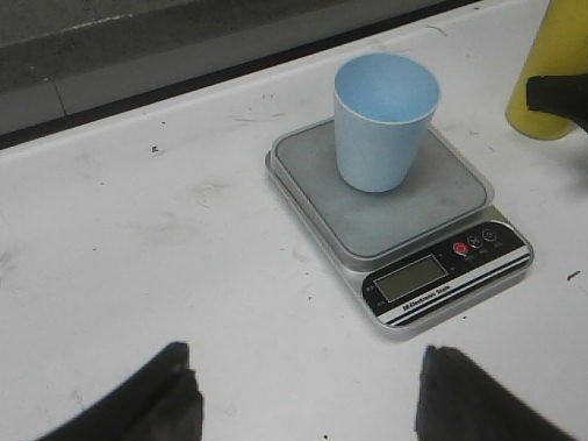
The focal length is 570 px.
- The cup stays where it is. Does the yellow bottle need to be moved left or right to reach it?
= left
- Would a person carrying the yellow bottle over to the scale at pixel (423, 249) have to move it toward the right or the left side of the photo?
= left
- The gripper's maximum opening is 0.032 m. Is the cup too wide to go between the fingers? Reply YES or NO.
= YES.
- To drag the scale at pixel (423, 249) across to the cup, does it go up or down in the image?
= up
